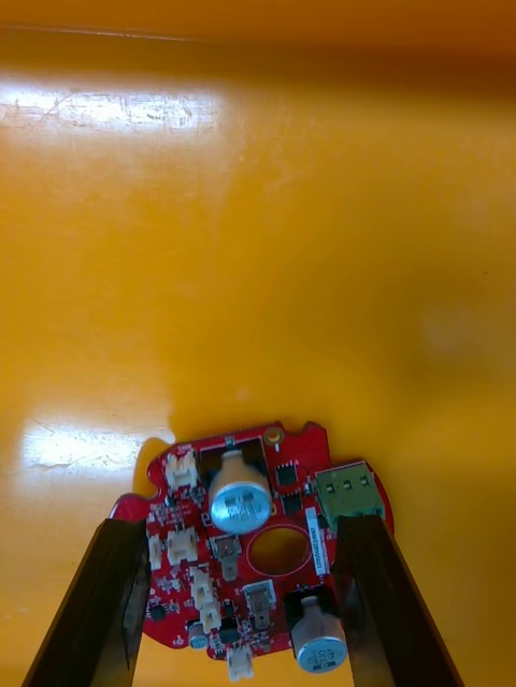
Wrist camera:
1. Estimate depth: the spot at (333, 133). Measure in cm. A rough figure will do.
10cm
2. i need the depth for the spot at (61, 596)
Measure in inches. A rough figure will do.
6in
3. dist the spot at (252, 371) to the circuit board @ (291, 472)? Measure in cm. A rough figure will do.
3cm
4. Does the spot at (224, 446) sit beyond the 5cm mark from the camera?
Yes
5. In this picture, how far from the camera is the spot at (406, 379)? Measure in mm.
117mm
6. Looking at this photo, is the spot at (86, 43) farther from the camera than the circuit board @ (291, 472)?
No
